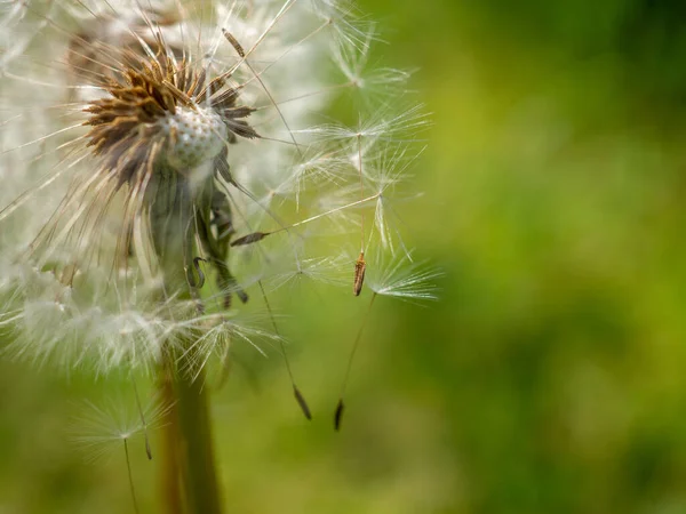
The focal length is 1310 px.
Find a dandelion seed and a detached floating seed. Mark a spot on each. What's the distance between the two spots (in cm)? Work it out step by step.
Dandelion seed: at (396, 287), depth ≈ 11.9 cm
Detached floating seed: at (359, 274), depth ≈ 11.2 cm
Gap across the image ≈ 0.4 cm
Depth gap = 11.9 − 11.2 = 0.7 cm
Distance = √(gap across the image² + depth gap²) = √(0.4² + 0.7²) = 0.8 cm
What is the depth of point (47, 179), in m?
0.122
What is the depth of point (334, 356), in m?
0.151
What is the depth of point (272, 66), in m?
0.128
